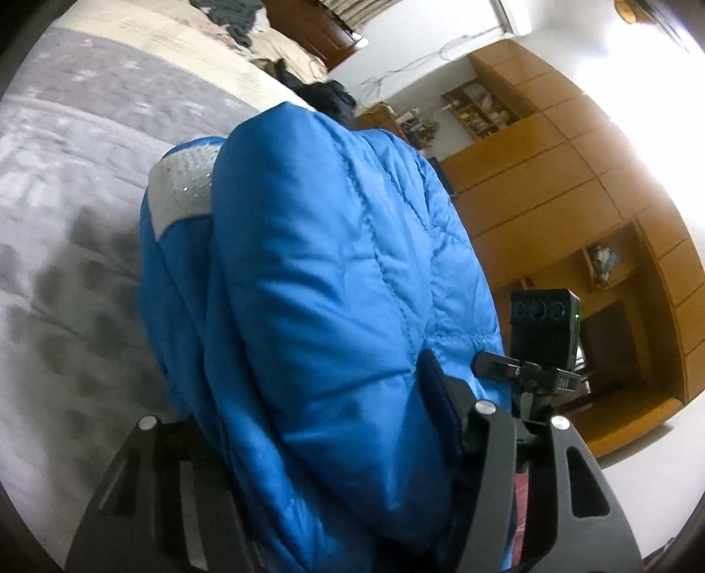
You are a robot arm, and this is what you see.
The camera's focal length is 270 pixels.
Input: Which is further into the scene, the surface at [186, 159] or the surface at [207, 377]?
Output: The surface at [186, 159]
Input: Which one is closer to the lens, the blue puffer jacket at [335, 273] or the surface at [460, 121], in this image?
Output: The blue puffer jacket at [335, 273]
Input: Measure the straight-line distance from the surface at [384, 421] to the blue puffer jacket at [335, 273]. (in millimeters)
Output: Roughly 42 mm
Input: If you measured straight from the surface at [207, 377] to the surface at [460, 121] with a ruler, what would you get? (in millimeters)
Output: Roughly 3283 mm
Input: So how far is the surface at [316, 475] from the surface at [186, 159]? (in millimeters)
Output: Roughly 122 mm
